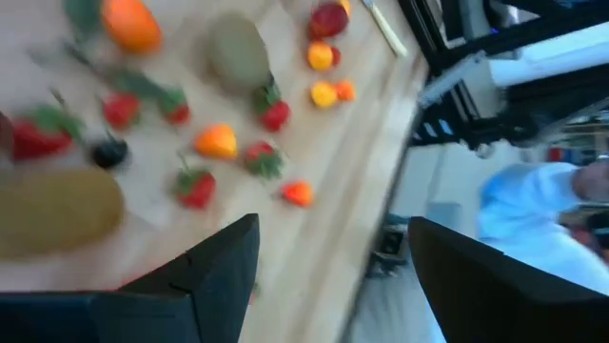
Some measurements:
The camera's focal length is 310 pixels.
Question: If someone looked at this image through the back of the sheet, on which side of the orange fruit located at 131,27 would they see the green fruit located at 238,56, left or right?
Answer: Left.

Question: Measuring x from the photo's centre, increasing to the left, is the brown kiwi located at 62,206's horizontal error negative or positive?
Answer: Positive.

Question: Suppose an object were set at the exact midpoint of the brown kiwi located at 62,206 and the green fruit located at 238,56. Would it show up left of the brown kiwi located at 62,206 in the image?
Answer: No.

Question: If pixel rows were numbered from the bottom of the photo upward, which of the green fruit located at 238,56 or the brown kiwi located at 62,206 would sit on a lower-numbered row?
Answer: The brown kiwi.

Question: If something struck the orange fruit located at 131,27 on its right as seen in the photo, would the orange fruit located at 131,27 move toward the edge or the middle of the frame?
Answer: The edge.

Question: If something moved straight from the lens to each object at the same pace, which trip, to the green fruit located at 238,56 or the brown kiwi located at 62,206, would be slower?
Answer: The green fruit.

